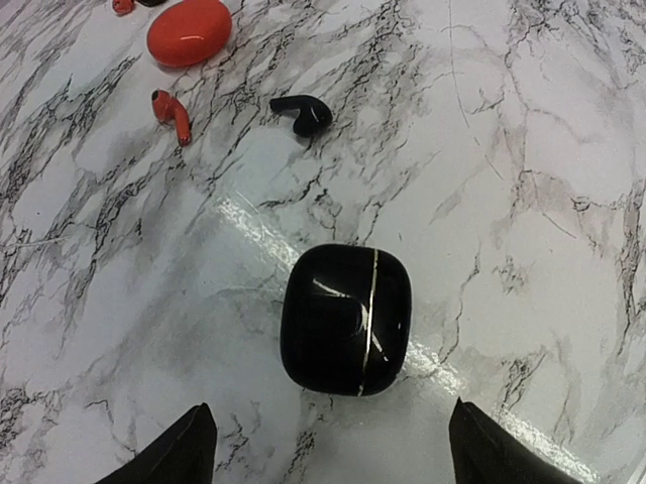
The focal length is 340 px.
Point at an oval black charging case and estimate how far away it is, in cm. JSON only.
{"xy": [346, 310], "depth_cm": 10.9}
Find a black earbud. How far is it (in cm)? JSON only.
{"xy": [315, 116], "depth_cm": 13.8}
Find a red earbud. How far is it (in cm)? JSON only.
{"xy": [167, 108], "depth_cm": 14.1}
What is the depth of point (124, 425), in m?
0.121
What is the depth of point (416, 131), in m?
0.148
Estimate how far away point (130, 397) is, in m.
0.124
